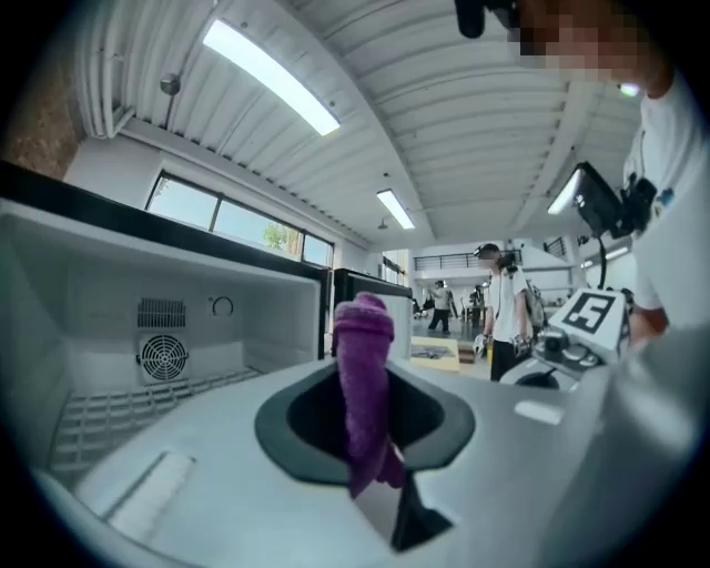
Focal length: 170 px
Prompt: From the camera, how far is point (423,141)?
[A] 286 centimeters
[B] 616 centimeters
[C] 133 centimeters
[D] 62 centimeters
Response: C

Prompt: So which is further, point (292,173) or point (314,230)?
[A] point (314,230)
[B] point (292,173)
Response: A

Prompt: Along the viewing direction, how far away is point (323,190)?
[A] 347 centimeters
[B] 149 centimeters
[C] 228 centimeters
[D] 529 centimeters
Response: C

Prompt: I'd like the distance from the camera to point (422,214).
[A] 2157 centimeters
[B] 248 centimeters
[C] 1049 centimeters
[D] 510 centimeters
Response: B

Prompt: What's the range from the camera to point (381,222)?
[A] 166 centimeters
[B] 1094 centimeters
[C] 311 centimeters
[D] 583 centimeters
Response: C

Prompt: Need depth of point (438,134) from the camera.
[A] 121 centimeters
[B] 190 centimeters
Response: A

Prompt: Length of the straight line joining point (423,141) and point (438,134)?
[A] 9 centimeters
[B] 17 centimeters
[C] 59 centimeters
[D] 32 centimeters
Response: B

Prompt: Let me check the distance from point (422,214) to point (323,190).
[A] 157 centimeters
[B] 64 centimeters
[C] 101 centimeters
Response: A

